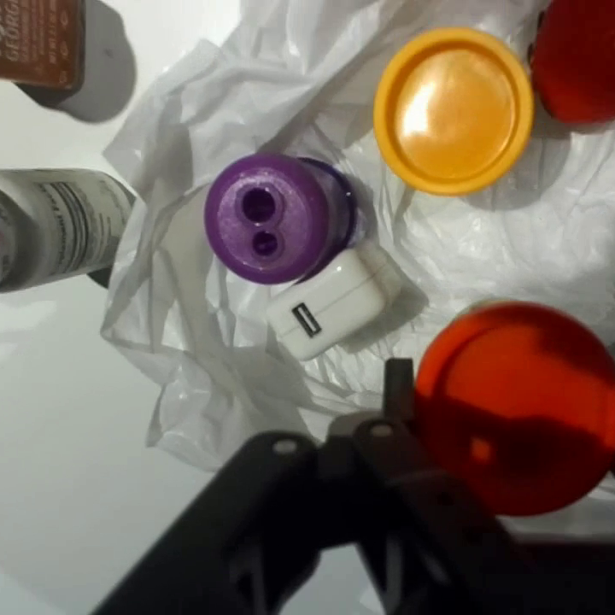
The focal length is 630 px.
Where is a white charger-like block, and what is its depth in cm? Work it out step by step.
Pixel: (331, 304)
Opposite edges: (279, 339), (391, 263)
Size in the image = √((391 − 279)² + (339 − 263)²) = 135 px
Physical size ≈ 5.2 cm
Depth = focal length × physical size ÷ size in the image = 630 × 5.2 ÷ 135 = 24.3 cm
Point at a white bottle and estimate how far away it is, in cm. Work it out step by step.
Pixel: (1, 231)
Opposite edges: (7, 171), (17, 289)
Size in the image = √((17 − 7)² + (289 − 171)²) = 118 px
Physical size ≈ 4.3 cm
Depth = focal length × physical size ÷ size in the image = 630 × 4.3 ÷ 118 = 23.0 cm
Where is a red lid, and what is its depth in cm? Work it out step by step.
Pixel: (521, 395)
Opposite edges: (441, 333), (603, 476)
Size in the image = √((603 − 441)² + (476 − 333)²) = 216 px
Physical size ≈ 5.0 cm
Depth = focal length × physical size ÷ size in the image = 630 × 5.0 ÷ 216 = 14.6 cm
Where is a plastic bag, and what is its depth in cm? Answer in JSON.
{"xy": [612, 231], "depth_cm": 24.5}
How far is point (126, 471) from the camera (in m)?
0.326
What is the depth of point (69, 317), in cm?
30.8
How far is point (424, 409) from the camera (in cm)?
15.4
